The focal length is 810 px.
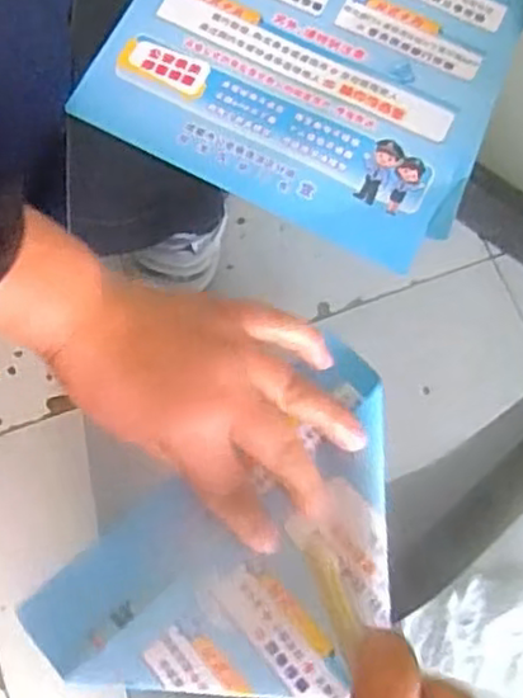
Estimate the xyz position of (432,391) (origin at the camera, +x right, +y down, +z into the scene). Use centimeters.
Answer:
(17.1, 4.1, 85.6)

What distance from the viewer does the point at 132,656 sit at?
377mm

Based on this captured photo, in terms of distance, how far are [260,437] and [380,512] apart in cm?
7.6

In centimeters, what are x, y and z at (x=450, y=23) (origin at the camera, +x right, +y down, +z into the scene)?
(11.1, -19.4, 48.3)

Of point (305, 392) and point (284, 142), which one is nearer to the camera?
point (305, 392)

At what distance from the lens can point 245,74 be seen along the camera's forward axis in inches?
18.17

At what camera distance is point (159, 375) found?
1.151 feet

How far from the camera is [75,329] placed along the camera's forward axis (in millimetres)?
343

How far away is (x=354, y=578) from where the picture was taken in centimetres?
39.9

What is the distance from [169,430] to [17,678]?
51.6 cm

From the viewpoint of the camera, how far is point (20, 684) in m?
0.75

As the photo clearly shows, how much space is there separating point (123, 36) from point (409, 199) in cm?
18.9

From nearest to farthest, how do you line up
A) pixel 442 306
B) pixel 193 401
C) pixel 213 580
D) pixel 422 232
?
1. pixel 193 401
2. pixel 213 580
3. pixel 422 232
4. pixel 442 306

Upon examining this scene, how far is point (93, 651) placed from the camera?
37.2cm

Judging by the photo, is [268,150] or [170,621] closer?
[170,621]

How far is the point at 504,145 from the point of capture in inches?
38.16

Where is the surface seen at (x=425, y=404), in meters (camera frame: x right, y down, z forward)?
(0.163, 0.054, 0.851)

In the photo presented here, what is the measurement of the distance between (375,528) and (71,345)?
6.66 inches

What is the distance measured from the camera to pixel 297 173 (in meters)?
0.45

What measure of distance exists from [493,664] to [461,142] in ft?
1.76

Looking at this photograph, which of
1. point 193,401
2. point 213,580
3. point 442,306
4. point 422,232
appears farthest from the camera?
point 442,306

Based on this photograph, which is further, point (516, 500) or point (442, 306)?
point (442, 306)

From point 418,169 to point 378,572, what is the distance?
214 mm
